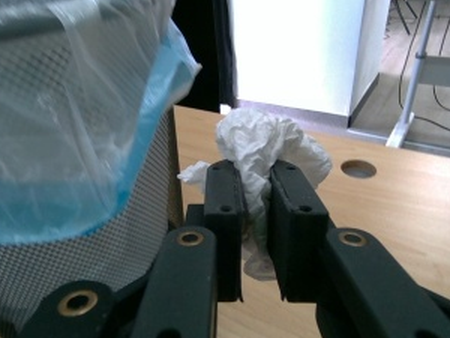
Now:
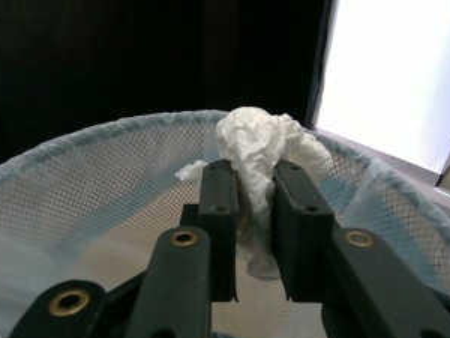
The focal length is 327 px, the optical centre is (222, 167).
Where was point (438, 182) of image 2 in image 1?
[349, 124]
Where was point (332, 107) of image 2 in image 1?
[246, 76]
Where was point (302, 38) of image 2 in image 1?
[200, 11]
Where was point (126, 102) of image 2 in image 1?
hidden
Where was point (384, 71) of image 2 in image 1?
[282, 33]
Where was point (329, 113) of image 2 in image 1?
[245, 82]
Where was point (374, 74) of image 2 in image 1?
[274, 37]
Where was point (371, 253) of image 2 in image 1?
on the gripper
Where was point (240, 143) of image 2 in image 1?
moved
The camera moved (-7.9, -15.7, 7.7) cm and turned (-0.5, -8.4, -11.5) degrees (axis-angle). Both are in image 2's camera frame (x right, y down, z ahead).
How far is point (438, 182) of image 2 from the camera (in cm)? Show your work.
In image 1: (349, 124)
Lens distortion: small
With the camera's turn undone = (349, 124) rotated by (0.5, 8.4, 11.5) degrees = (415, 151)
Parallax in y = 151 - 182 = -31 px
Pixels from centre = 151 - 167 = -16 px
Depth = (focal length * move down - pixels from centre * move ahead) / parallax = (327 * (-15.7) - (-16) * 7.7) / (-31) = (-5133.9 - (-123.2)) / (-31) = -5010.7 / (-31) = 161.6 cm
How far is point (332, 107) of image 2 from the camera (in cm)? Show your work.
In image 1: (246, 76)
Lens distortion: small
With the camera's turn undone = (246, 76) rotated by (0.5, 8.4, 11.5) degrees = (314, 82)
Parallax in y = 82 - 107 = -25 px
Pixels from centre = 82 - 167 = -85 px
Depth = (focal length * move down - pixels from centre * move ahead) / parallax = (327 * (-15.7) - (-85) * 7.7) / (-25) = (-5133.9 - (-654.5)) / (-25) = -4479.4 / (-25) = 179.2 cm
